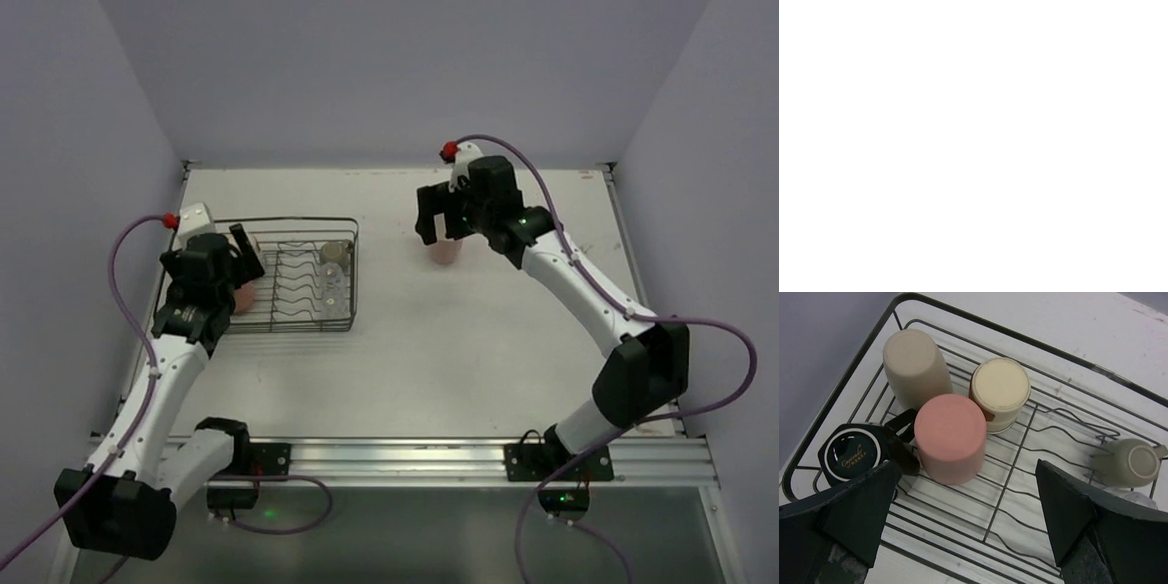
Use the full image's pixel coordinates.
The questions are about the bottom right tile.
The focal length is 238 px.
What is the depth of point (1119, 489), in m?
0.295
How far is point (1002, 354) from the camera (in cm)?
38.1
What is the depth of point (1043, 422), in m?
0.365
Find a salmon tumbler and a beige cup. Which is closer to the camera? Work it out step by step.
Salmon tumbler: at (950, 439), depth ≈ 19.3 cm
Beige cup: at (915, 367), depth ≈ 22.8 cm
Comparison: 19.3 < 22.8
Closer to the camera: salmon tumbler
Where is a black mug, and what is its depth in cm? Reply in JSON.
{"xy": [850, 455], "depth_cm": 20.1}
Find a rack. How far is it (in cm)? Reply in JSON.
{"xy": [1022, 439], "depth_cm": 35.7}
